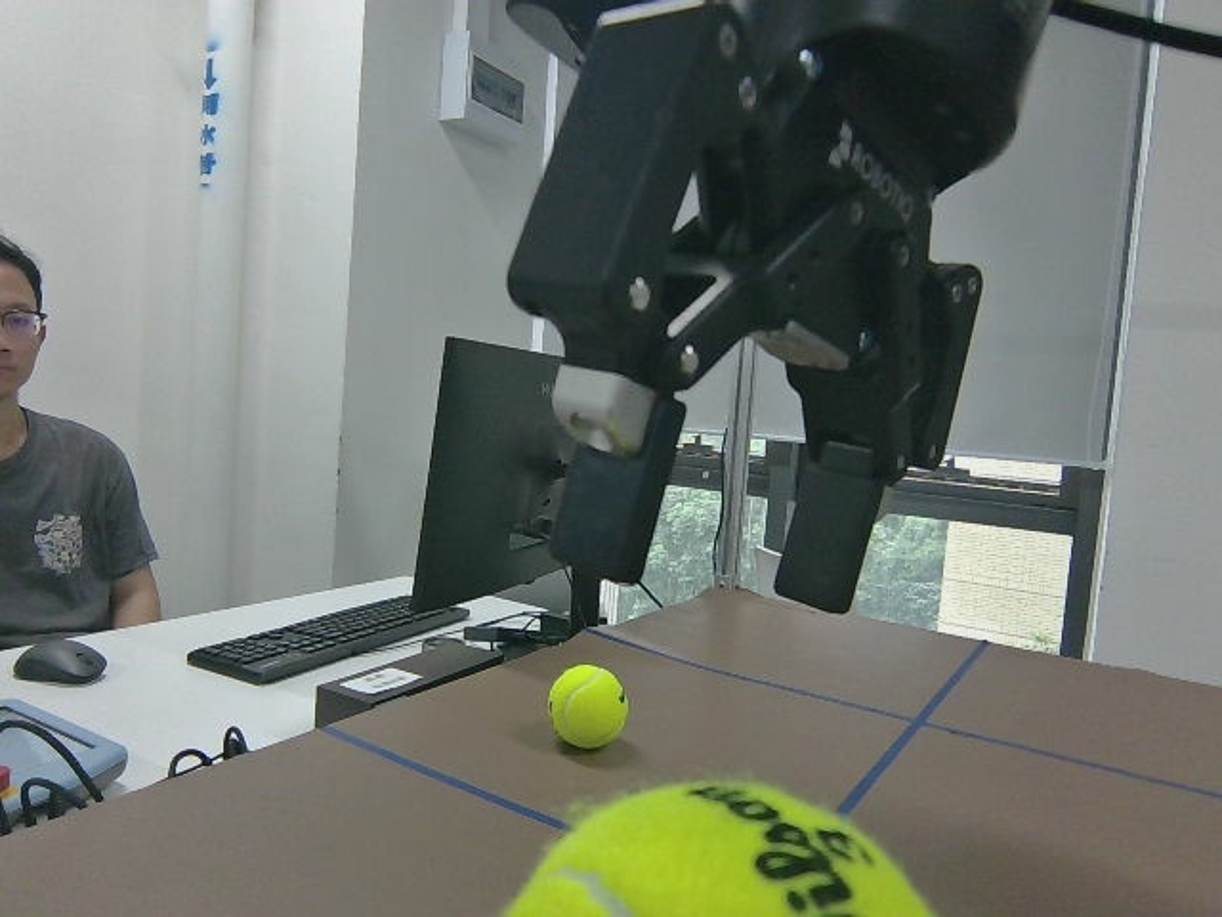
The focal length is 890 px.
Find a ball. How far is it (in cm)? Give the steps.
Location: (587, 705)
Endpoints: (588, 665), (588, 747)
Size in the image = 747 - 665 = 82 px
Real size ≈ 6.6 cm
Distance from the camera = focal length * real size / size in the image = 890 * 6.6 / 82 = 71.6 cm
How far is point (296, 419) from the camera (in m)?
2.391
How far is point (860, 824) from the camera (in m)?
0.645
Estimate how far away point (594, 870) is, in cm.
10.8
